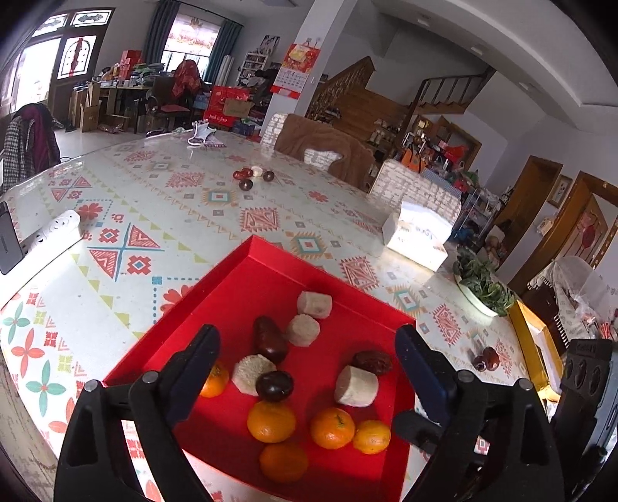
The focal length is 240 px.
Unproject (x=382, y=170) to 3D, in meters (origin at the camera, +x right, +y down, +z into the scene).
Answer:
(0.298, -0.361, 0.880)

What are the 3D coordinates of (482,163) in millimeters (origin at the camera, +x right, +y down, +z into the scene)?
(3483, -1933, 3529)

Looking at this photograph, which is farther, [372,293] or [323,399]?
[372,293]

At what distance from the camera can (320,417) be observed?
154 millimetres

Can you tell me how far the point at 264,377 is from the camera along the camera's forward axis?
151 mm

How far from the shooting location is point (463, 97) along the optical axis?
3.134 metres

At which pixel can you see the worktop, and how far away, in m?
[173,216], 0.309 m

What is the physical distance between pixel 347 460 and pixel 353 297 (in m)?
0.186

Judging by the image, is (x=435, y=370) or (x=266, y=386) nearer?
(x=435, y=370)

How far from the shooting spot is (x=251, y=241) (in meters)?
0.288

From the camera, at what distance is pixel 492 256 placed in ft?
8.904

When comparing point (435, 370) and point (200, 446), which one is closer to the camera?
point (435, 370)

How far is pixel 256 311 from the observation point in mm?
241

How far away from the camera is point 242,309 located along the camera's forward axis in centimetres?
23.6

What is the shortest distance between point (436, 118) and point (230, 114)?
377.9 centimetres

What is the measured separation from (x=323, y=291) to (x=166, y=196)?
300 mm

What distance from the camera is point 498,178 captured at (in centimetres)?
325.3

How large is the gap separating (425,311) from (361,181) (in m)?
0.698
